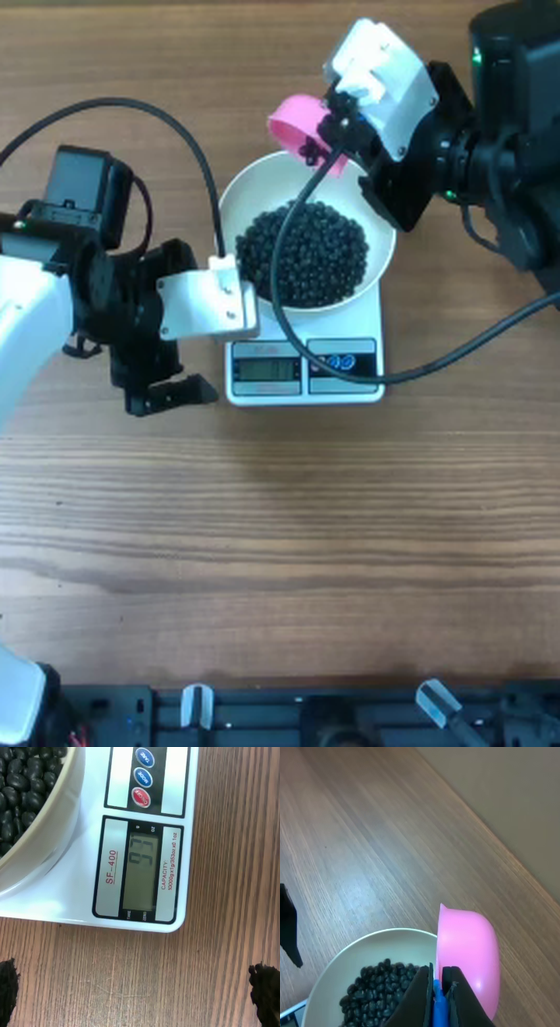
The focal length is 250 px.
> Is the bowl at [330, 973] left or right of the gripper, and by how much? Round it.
11 cm to the left
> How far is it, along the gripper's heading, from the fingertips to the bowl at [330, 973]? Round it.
11 cm
